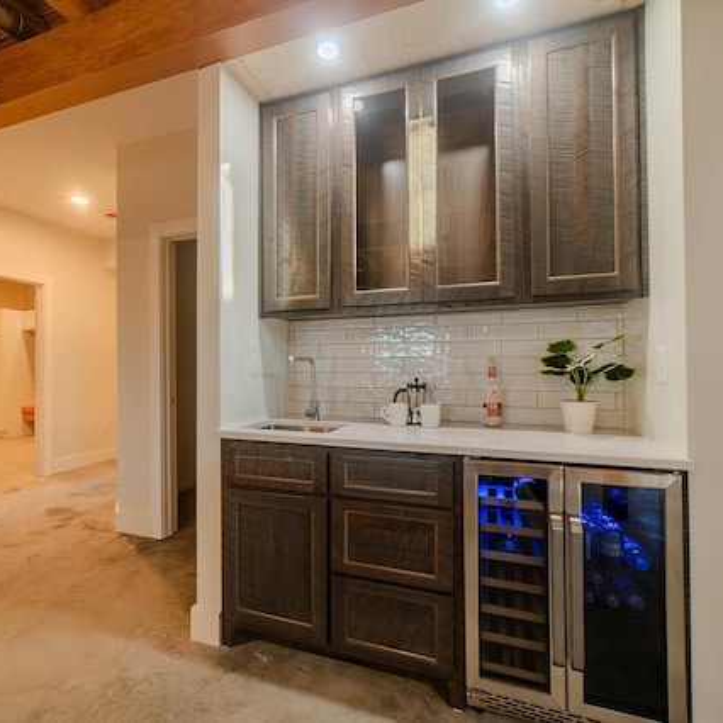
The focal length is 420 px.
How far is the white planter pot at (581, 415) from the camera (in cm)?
182.5
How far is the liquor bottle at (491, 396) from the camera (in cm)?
209.2
